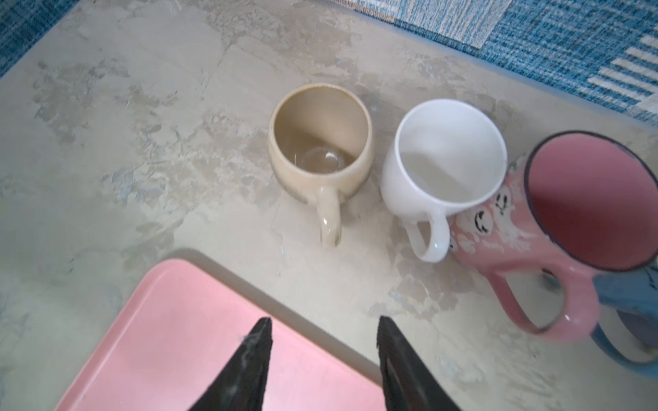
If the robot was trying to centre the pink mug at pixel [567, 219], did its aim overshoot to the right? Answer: no
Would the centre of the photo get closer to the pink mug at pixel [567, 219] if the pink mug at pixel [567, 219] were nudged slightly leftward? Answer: yes
